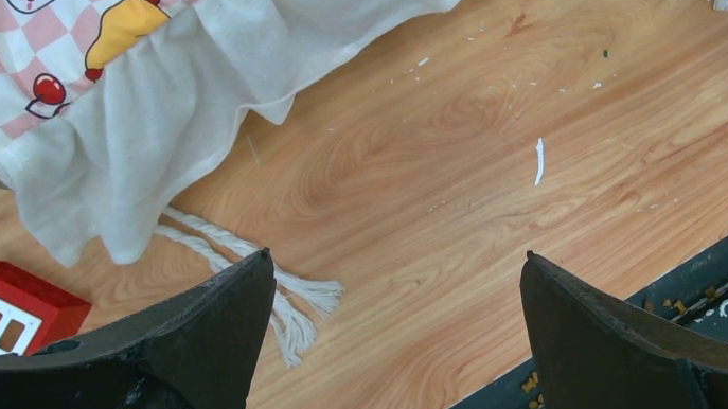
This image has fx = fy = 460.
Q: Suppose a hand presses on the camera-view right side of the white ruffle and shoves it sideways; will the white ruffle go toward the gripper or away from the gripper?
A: away from the gripper
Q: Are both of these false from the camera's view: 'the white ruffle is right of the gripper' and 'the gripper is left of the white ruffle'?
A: yes
